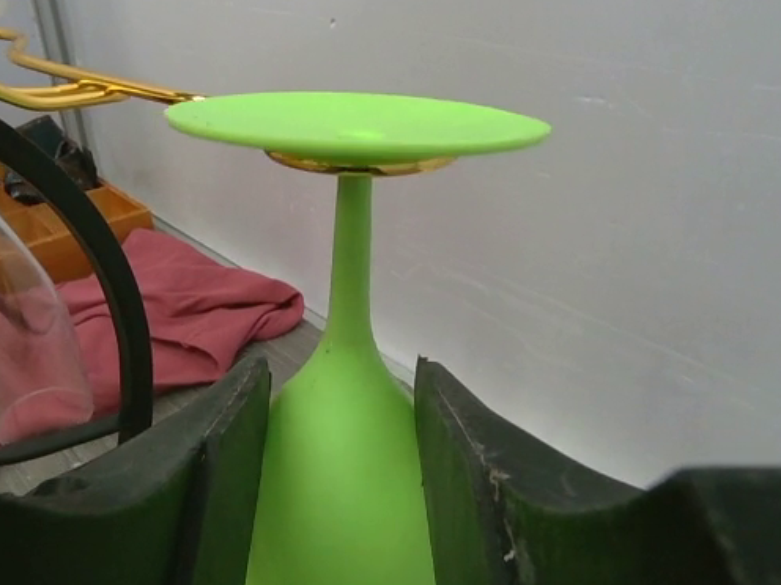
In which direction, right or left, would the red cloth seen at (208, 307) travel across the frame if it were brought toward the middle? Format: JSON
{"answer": "right"}
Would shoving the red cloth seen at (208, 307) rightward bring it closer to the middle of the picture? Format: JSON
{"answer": "yes"}
